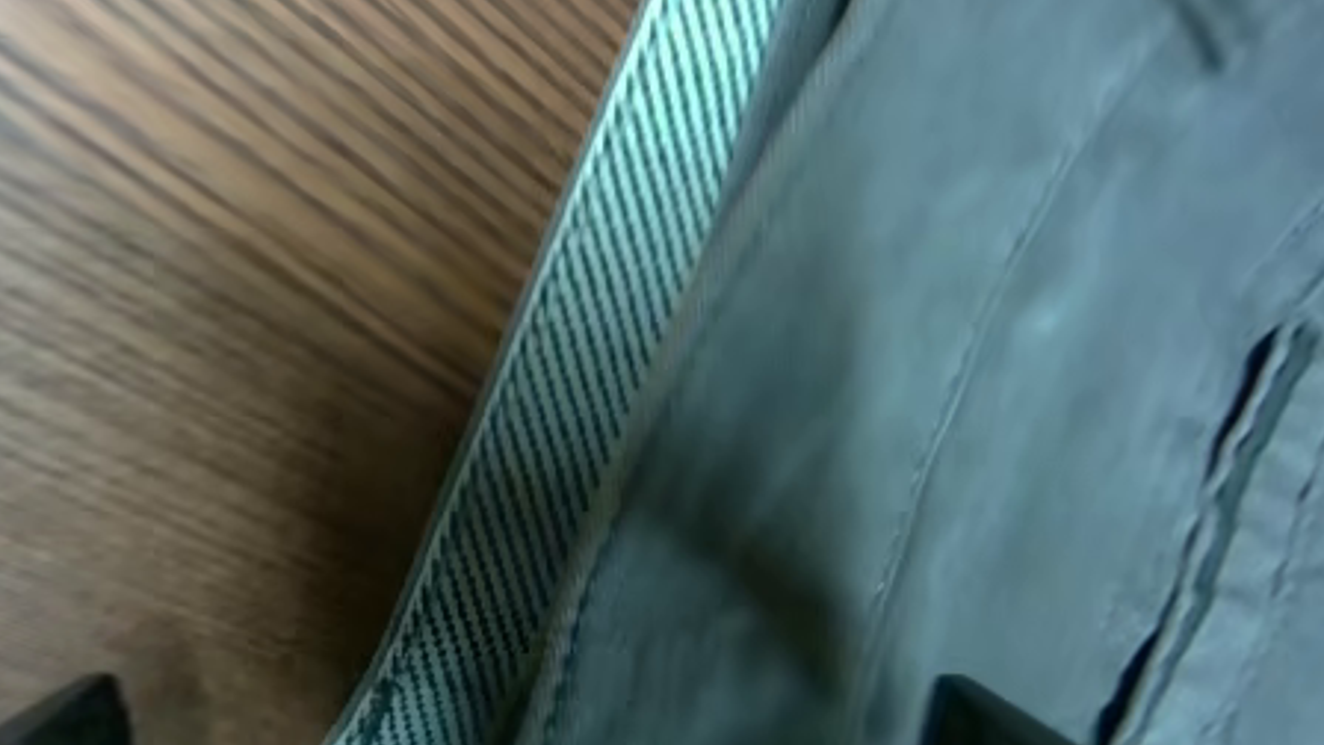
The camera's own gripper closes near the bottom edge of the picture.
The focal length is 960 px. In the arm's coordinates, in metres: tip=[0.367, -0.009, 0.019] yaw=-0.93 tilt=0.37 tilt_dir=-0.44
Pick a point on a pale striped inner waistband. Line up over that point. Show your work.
Pale striped inner waistband: pixel (592, 356)
Going straight down, the gripper lands at: (447, 574)
Offset right in the image ≈ 0.020 m
Offset up in the image ≈ 0.028 m
Image right, in the arm's axes = (cos(yaw), sin(yaw)) = (cos(-0.93), sin(-0.93)) = (0.598, -0.802)
Image up, in the arm's axes = (-sin(yaw), cos(yaw)) = (0.802, 0.598)
Move = offset right × image right + offset up × image up = 0.020 × (0.598, -0.802) + 0.028 × (0.802, 0.598) = (0.034, 0.001) m
Target = tip + move = (0.367, -0.009) + (0.034, 0.001) = (0.401, -0.008) m
Length of the move = √(0.034² + 0.001²) = 0.034 m
Lined up to begin with (within 0.02 m)? 0.034 ≥ 0.02, so no
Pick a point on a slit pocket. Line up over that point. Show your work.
Slit pocket: pixel (1242, 441)
Going straight down, the gripper lands at: (447, 574)
Offset right in the image ≈ 0.151 m
Offset up in the image ≈ 0.001 m
Image right, in the arm's axes = (cos(yaw), sin(yaw)) = (cos(-0.93), sin(-0.93)) = (0.598, -0.802)
Image up, in the arm's axes = (-sin(yaw), cos(yaw)) = (0.802, 0.598)
Move = offset right × image right + offset up × image up = 0.151 × (0.598, -0.802) + 0.001 × (0.802, 0.598) = (0.091, -0.121) m
Target = tip + move = (0.367, -0.009) + (0.091, -0.121) = (0.458, -0.130) m
Length of the move = √(0.091² + (-0.121)²) = 0.151 m
Lined up to begin with (within 0.02 m)? 0.151 ≥ 0.02, so no
